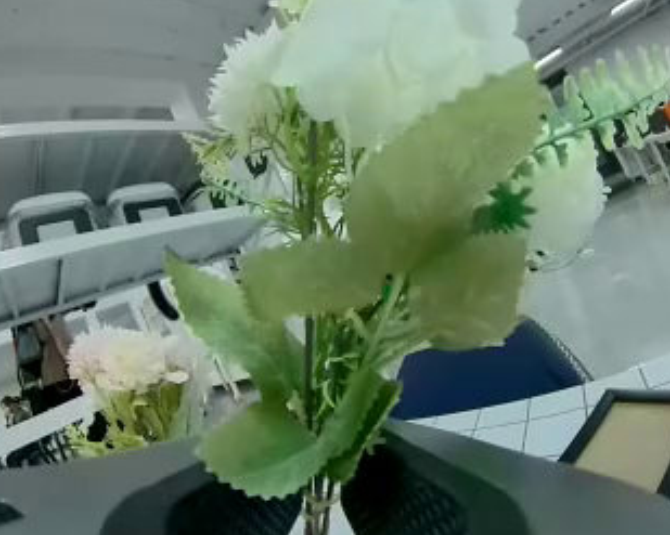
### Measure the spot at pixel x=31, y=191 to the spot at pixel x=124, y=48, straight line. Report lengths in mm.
About 1255 mm apart.

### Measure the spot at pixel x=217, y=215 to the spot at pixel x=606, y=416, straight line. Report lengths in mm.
About 1211 mm apart.

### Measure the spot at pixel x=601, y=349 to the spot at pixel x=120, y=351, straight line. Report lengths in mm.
About 3844 mm apart.

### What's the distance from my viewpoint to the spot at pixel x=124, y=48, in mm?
About 1596 mm.

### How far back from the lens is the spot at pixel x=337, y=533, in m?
It's about 0.322 m away.

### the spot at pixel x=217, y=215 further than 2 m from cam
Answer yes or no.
No

